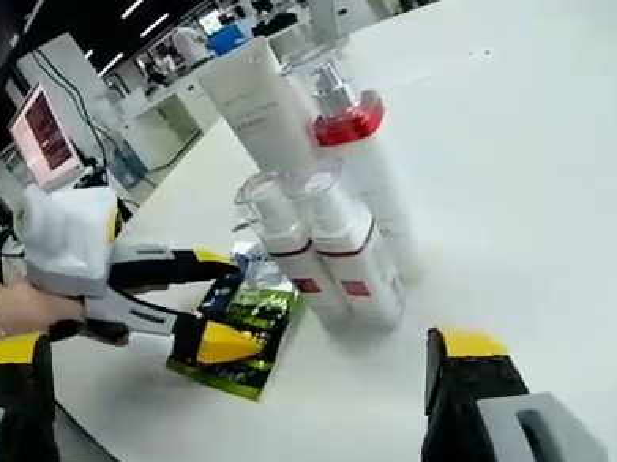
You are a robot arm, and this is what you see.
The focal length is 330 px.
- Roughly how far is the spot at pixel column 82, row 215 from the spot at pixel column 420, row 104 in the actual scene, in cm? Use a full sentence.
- Measured in 3D, the distance from the spot at pixel column 82, row 215 to the spot at pixel column 420, row 104 is 41.5cm.
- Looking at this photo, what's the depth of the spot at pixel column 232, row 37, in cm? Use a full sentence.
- Seen from the camera, the spot at pixel column 232, row 37 lies at a depth of 252.2cm.
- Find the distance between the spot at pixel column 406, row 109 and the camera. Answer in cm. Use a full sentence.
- In this image, the depth of the spot at pixel column 406, row 109 is roughly 42.5cm.
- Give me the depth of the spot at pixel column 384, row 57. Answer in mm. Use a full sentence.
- In camera coordinates, the spot at pixel column 384, row 57 has a depth of 638mm.
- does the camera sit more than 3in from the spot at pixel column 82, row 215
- yes
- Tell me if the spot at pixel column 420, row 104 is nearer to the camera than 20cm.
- no
